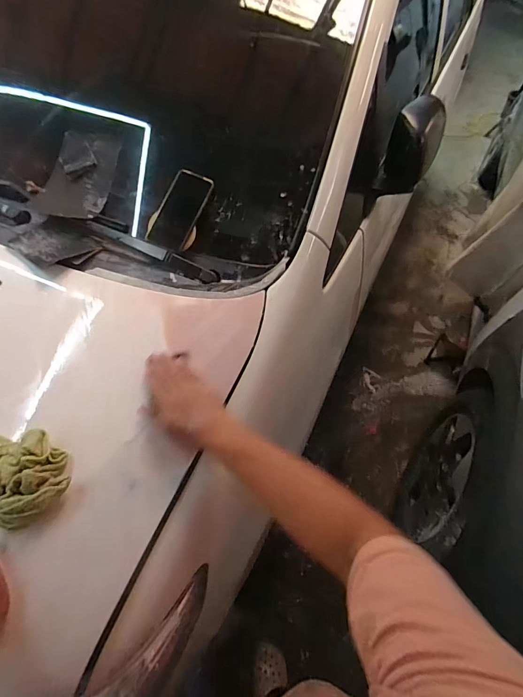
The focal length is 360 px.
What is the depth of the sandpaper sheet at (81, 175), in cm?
79.0
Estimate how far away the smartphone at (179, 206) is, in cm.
73.1
